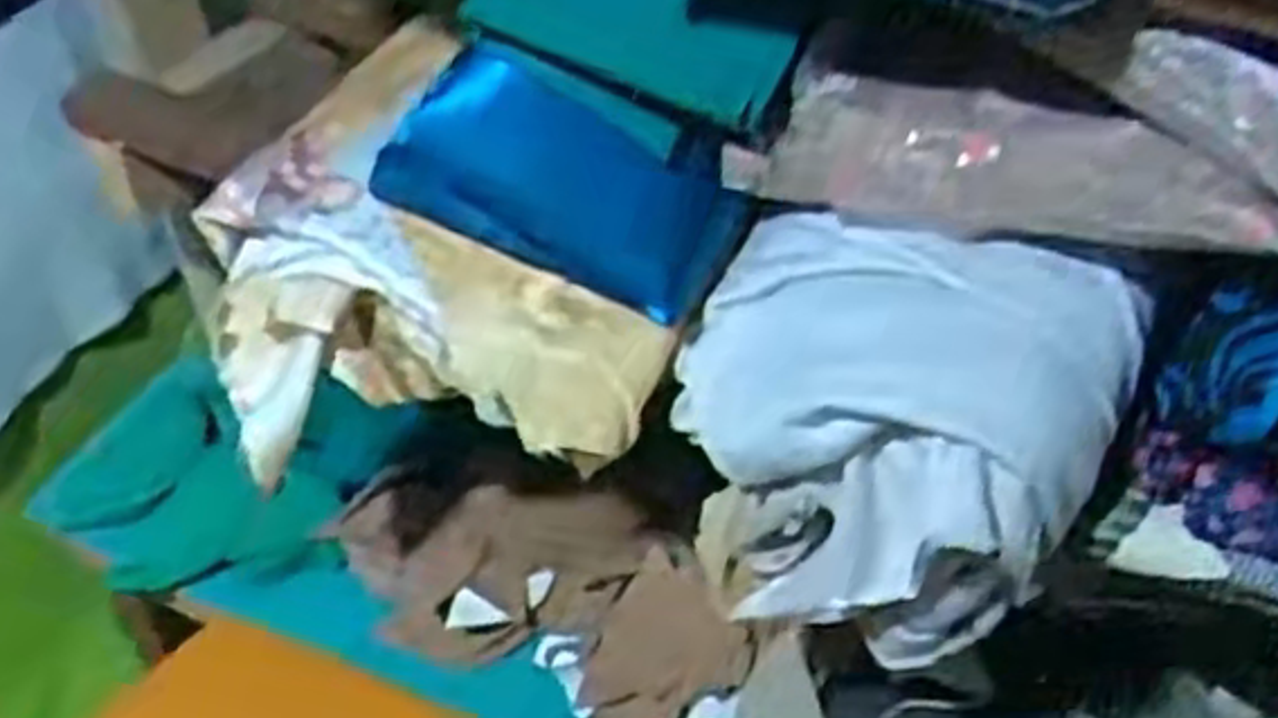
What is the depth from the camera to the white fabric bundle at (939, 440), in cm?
64.4
